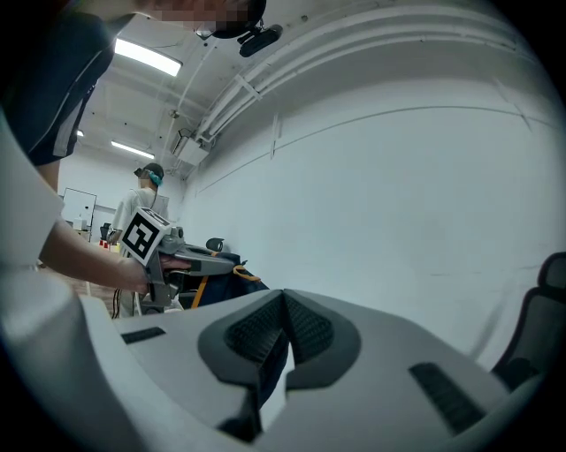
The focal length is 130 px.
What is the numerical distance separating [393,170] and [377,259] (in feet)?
1.685

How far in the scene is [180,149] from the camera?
83.76 inches

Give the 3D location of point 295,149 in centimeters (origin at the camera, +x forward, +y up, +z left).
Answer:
(108.3, 67.9, -10.5)

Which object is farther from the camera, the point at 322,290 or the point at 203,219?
the point at 203,219

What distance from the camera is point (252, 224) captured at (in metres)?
1.275

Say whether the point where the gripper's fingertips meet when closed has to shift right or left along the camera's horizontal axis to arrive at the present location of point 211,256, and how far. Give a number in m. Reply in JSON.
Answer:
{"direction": "left", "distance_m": 0.121}

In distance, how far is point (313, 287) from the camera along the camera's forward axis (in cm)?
81.4

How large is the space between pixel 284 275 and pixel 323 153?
97.3 cm

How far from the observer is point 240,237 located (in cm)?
136.2

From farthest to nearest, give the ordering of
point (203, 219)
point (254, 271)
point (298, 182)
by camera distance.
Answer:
point (203, 219)
point (254, 271)
point (298, 182)

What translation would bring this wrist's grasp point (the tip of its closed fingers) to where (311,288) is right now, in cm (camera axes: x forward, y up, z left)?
(71.4, -35.5, -19.0)

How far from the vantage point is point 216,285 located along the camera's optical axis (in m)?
0.222

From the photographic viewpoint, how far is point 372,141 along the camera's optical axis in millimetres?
692

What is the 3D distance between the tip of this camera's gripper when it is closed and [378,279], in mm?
738

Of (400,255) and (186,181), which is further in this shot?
(186,181)

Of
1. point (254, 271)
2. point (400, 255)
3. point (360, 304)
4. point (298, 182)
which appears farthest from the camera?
point (254, 271)

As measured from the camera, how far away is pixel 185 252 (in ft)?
0.631

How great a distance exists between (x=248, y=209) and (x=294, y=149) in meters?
0.738

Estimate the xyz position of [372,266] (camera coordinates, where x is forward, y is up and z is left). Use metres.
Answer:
(0.625, -0.215, -0.477)

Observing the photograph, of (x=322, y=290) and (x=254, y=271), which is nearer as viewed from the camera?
(x=322, y=290)

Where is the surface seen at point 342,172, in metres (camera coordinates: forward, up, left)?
(0.804, 0.355, -0.388)

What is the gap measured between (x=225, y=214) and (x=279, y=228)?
92.9 cm

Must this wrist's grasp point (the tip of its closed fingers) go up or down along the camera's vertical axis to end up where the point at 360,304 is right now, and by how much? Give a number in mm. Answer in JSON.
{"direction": "down", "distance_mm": 382}

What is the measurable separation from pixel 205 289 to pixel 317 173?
94.9 centimetres

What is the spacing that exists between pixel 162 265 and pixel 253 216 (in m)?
1.134

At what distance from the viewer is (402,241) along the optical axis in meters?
0.548

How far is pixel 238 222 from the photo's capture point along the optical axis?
56.26 inches
